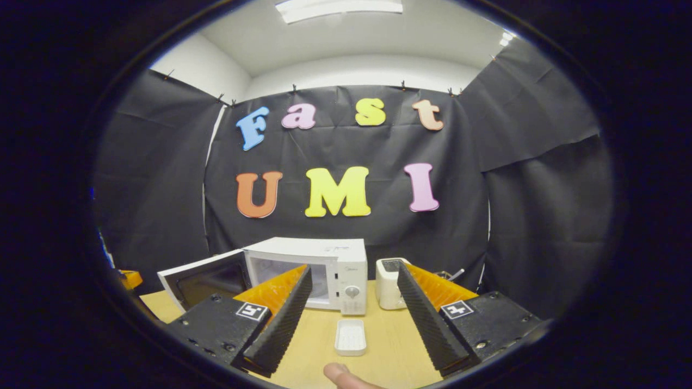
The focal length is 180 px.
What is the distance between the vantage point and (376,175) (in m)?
0.955

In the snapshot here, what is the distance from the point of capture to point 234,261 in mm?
444

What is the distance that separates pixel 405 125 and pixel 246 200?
111.2 centimetres

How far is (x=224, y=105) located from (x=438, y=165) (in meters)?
1.681

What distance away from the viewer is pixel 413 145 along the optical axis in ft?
3.140

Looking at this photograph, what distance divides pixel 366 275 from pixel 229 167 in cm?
106.6

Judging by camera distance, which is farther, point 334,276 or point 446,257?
point 446,257

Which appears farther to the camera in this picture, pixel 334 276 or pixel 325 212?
pixel 325 212

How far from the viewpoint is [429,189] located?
896mm

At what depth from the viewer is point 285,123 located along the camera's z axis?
1.018 metres

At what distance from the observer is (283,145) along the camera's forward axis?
1.001 meters

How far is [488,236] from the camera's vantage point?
2.490ft

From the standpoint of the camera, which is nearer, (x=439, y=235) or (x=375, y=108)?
(x=439, y=235)

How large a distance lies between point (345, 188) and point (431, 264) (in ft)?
2.281

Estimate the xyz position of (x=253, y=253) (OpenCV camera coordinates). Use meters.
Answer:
(-0.328, 0.234, 0.521)

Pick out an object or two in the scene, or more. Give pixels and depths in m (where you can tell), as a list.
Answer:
- white toaster (388, 276): 0.492 m
- microwave (325, 263): 0.494 m
- small white dish (350, 336)

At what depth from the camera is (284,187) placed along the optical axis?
96.8 centimetres

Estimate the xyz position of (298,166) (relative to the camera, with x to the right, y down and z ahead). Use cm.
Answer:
(-27.5, -18.7, 98.6)
